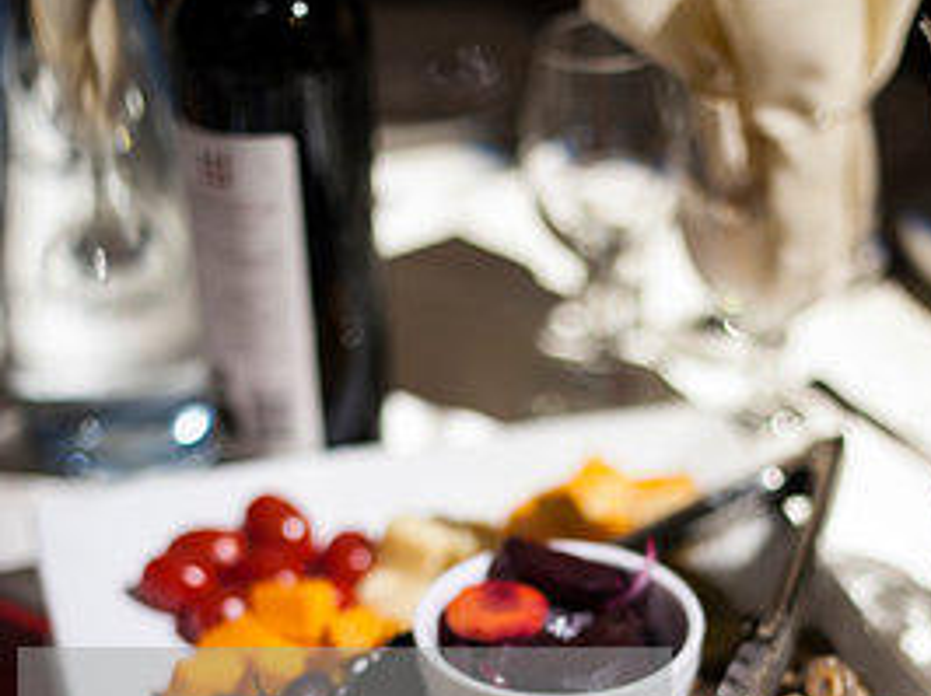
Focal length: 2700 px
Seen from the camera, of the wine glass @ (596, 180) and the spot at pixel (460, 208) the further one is the spot at pixel (460, 208).
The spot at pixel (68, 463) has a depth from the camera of 114.5 cm.
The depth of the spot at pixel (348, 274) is 106.7 cm.
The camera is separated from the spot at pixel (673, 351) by 123.4 cm.
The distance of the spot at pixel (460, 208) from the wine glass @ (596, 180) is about 19.2 cm.
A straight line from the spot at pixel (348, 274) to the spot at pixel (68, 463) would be 16.2 cm long.
